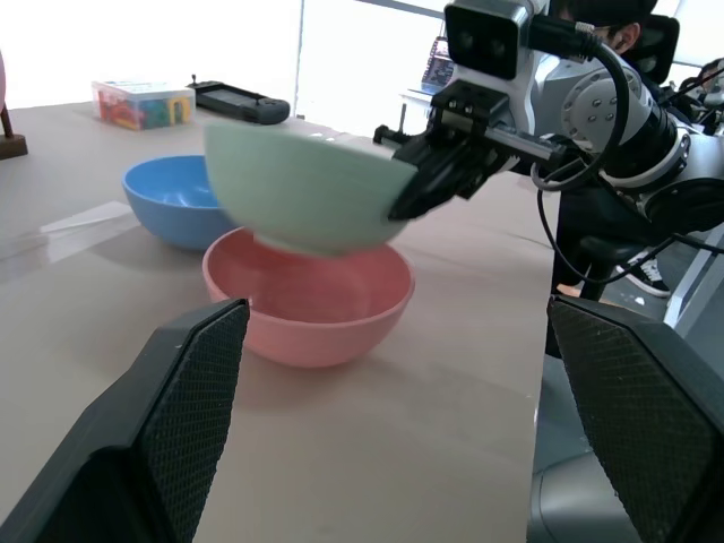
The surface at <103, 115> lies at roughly 699 millimetres from the camera.
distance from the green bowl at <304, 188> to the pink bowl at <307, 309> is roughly 130 millimetres
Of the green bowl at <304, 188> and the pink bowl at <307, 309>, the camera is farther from the pink bowl.
